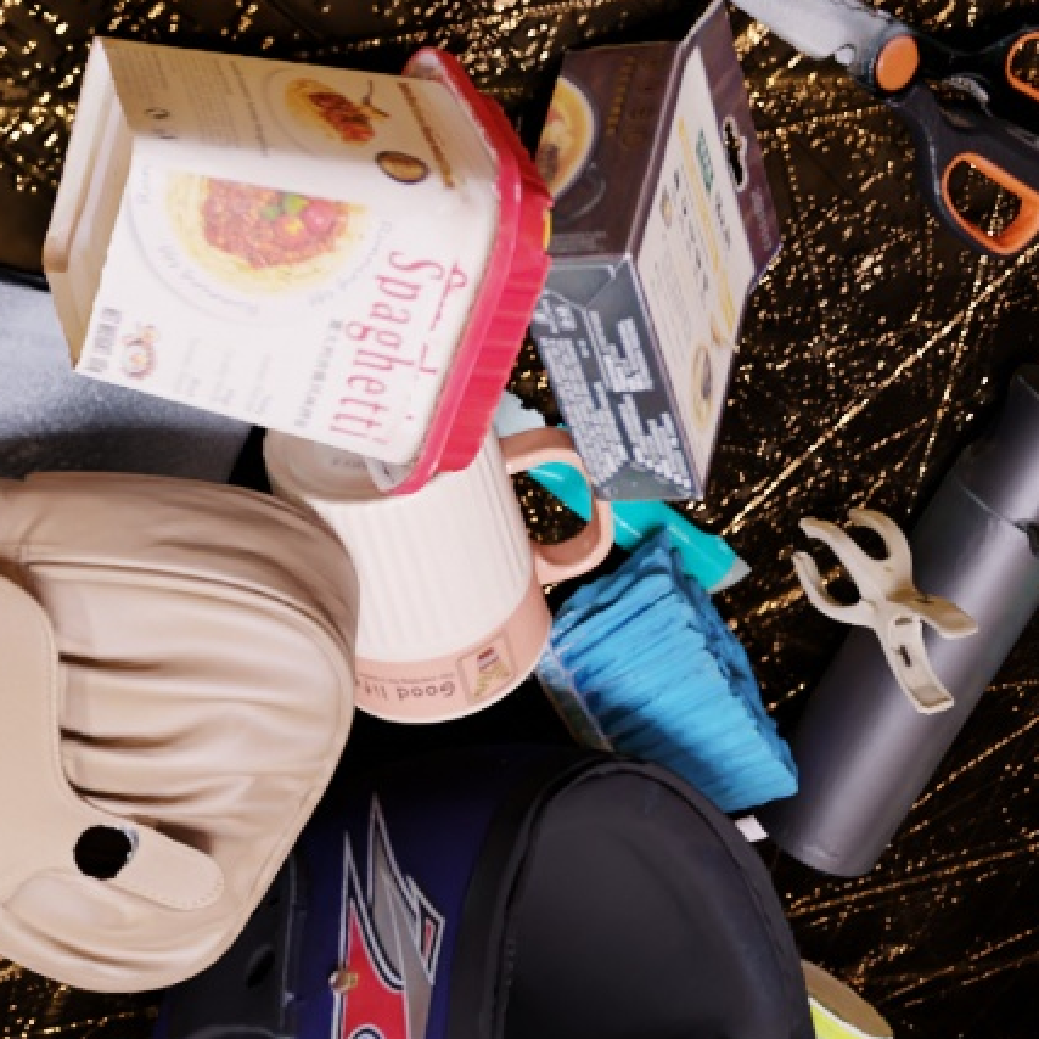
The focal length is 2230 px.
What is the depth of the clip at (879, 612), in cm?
94.5
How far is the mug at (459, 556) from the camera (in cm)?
79.2
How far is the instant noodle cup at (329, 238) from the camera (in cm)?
67.2
